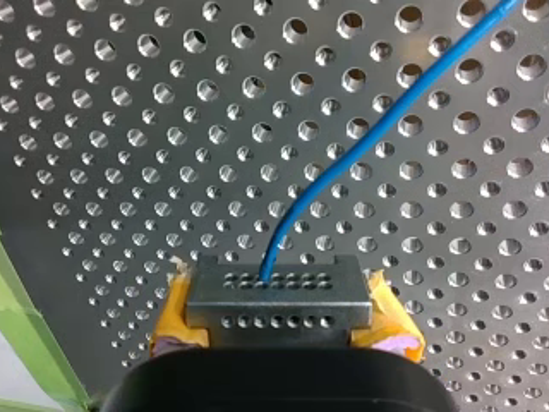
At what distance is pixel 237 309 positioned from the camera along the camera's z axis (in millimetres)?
106

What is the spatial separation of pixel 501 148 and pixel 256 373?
0.532 feet

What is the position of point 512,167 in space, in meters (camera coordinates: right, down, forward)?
(0.094, -0.015, 0.206)

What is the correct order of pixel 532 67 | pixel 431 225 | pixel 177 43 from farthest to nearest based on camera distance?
pixel 431 225 → pixel 177 43 → pixel 532 67

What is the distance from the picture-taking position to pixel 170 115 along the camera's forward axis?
22.6 centimetres

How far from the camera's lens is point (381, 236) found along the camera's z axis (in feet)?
0.783

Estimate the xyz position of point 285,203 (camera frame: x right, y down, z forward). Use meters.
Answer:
(0.005, -0.001, 0.240)

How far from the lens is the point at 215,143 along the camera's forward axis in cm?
22.9

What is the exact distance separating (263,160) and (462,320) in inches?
5.07

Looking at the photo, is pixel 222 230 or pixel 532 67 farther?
pixel 222 230

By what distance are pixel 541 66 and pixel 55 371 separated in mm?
369

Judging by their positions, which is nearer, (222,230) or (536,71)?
(536,71)

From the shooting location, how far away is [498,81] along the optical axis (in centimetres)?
18.7

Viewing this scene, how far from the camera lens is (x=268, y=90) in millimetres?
209

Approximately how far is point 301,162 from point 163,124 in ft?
0.208

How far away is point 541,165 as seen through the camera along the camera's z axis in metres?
0.202

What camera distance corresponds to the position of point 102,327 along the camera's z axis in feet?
1.099
